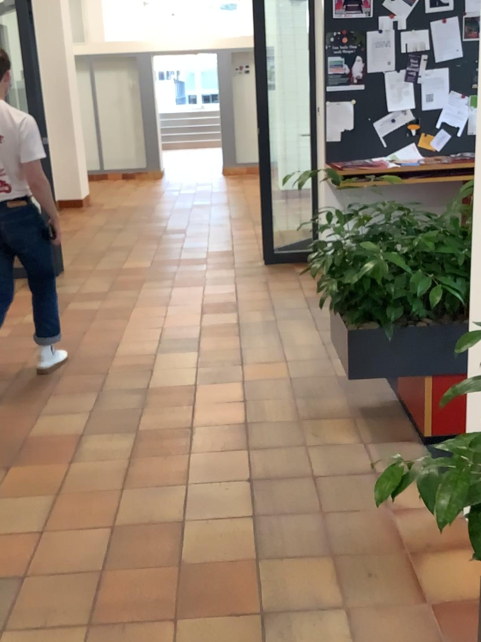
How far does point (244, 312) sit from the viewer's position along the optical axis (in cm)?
493

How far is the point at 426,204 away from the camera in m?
3.21

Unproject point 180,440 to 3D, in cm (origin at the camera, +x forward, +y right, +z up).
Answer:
(323, -26, -52)

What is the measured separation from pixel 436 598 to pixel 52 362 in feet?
8.38

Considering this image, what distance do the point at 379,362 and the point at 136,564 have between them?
124 centimetres

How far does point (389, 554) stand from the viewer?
240 centimetres

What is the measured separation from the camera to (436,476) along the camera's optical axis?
119 centimetres

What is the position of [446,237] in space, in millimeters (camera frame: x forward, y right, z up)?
(2840, 818, 329)

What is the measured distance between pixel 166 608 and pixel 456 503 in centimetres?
133

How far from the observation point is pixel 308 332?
4524mm

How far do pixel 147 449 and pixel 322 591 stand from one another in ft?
3.75

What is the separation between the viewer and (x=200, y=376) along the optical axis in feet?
12.9

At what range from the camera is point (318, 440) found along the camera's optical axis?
318cm

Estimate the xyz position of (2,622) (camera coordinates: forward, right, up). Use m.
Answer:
(2.21, -0.70, -0.88)

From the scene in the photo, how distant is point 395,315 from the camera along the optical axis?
2.84 m

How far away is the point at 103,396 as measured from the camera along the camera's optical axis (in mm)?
3731

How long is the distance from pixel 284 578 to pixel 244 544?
0.22 meters
